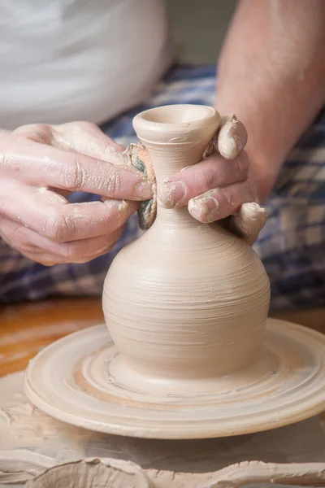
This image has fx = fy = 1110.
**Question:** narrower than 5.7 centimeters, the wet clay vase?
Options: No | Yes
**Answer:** No

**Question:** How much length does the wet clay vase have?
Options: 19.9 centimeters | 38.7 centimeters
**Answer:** 19.9 centimeters

